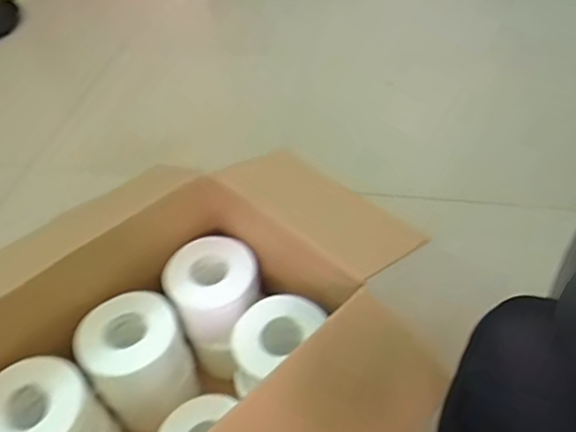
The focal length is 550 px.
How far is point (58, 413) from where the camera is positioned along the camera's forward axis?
0.657 meters

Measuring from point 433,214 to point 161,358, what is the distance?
2.144ft

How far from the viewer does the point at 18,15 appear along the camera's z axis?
1743mm

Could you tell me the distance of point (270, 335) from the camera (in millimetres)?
723

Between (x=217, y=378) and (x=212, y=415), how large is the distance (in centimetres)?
11.0

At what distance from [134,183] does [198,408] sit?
0.389 meters

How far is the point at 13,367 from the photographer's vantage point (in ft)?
2.222

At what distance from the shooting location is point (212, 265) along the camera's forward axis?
79.0 cm

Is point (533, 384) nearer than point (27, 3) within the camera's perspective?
Yes

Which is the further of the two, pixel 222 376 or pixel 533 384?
pixel 222 376

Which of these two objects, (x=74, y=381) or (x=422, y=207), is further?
(x=422, y=207)

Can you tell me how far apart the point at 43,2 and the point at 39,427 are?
5.071 feet

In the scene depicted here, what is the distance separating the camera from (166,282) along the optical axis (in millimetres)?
779

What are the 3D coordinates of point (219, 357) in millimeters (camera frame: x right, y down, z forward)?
(-105, 216, 835)

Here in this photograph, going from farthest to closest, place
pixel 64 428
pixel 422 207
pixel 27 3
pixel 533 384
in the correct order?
pixel 27 3, pixel 422 207, pixel 64 428, pixel 533 384

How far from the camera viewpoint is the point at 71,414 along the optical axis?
25.87 inches

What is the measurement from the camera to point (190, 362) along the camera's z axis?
2.679ft

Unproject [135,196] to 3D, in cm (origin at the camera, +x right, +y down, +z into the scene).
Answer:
(-25.1, -3.3, 89.9)

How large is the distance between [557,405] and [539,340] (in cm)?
5.4

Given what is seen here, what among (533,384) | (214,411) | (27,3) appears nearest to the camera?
(533,384)

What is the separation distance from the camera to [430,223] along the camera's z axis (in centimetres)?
114.0

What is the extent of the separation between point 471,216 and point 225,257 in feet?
1.892

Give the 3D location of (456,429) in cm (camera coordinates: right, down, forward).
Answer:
(14.9, 18.9, 48.3)
